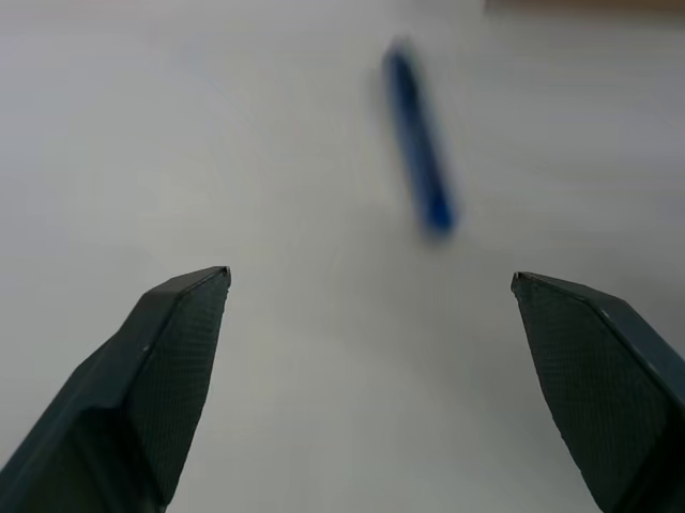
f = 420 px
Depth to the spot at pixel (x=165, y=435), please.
6.7 centimeters
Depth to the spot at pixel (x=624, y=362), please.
6.4 centimeters
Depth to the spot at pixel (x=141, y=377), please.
6.0 centimeters
